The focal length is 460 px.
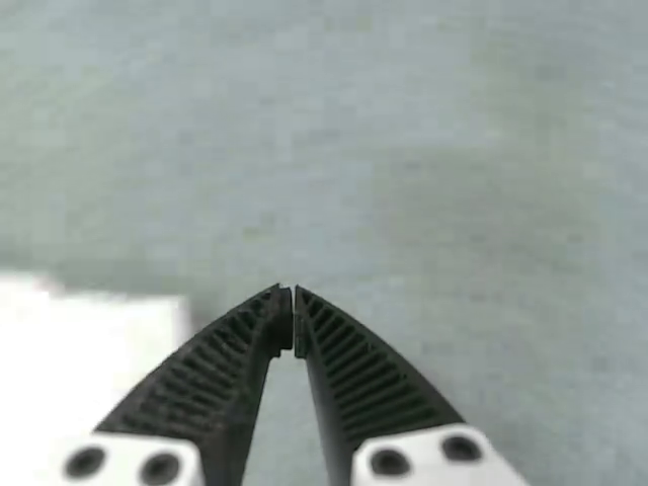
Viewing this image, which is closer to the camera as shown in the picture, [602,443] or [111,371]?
[111,371]

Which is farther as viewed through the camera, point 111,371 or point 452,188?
point 452,188

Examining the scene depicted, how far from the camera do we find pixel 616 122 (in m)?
0.24

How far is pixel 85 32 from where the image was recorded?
0.21 metres

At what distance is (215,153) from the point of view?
8.37 inches

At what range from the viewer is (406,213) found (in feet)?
0.74

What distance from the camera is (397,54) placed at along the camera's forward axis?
0.741 feet

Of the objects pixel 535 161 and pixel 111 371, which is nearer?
pixel 111 371

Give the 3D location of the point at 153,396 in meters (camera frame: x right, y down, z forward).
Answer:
(-0.032, 0.030, 0.089)

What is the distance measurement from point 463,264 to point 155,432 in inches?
7.08

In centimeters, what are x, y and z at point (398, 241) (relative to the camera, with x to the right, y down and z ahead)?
(3.9, 0.2, 22.4)

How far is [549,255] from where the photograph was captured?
0.768ft

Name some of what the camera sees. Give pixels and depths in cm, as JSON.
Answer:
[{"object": "white shirt", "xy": [92, 345], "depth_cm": 20.2}]

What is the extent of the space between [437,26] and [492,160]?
0.235 feet

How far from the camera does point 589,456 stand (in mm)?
236

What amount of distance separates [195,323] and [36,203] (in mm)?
86

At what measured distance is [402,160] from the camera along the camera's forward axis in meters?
0.23

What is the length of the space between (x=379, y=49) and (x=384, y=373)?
0.17 m
